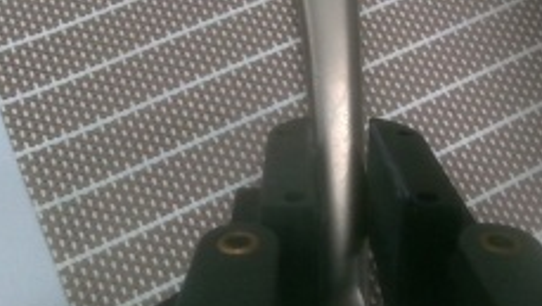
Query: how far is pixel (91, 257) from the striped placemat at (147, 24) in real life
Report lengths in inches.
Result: 2.1 inches
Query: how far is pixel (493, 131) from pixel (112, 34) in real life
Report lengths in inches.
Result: 3.6 inches
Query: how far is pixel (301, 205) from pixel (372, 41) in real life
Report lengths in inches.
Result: 2.4 inches
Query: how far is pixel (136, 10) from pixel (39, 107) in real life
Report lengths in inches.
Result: 1.2 inches
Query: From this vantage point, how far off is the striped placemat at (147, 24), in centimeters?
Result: About 12.0 centimeters from the camera.
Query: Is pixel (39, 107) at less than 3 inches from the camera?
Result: No.
